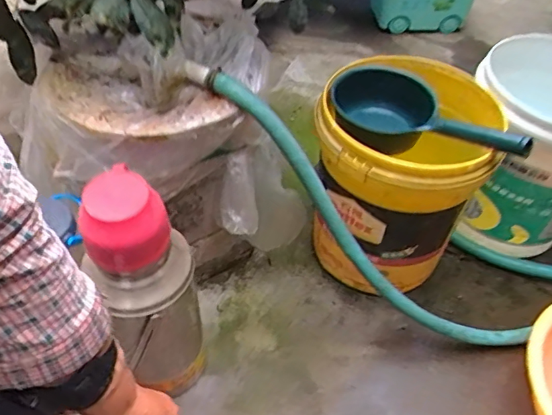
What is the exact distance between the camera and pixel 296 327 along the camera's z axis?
3.294 ft

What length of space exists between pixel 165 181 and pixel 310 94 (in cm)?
91.1

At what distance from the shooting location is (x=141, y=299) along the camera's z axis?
2.191ft

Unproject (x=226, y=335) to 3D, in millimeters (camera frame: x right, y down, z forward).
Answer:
(-97, 252, 983)

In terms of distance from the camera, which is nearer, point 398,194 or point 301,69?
point 398,194

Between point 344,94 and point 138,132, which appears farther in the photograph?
point 344,94

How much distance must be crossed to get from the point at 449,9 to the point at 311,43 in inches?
19.47

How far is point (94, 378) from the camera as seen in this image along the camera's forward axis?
38.1 centimetres

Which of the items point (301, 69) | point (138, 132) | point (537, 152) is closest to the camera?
point (138, 132)

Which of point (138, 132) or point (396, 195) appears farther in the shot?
point (396, 195)

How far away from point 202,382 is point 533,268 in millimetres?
737

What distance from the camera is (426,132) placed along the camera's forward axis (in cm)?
84.3

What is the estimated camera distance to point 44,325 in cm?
32.5

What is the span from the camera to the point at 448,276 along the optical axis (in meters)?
1.068

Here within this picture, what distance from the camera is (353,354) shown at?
3.137 feet

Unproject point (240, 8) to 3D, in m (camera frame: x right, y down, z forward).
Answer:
(-0.062, -0.348, 0.873)

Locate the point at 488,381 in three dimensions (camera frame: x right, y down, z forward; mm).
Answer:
(395, 324, 931)

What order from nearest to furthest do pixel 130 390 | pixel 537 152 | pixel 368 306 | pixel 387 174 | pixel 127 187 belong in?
pixel 130 390 → pixel 127 187 → pixel 387 174 → pixel 537 152 → pixel 368 306

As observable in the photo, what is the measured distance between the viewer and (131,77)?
0.742 m

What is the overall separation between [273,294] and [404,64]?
0.531m

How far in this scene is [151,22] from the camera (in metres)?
0.601

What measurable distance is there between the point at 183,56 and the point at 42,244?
0.503 m

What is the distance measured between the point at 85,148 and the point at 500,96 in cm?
71.3
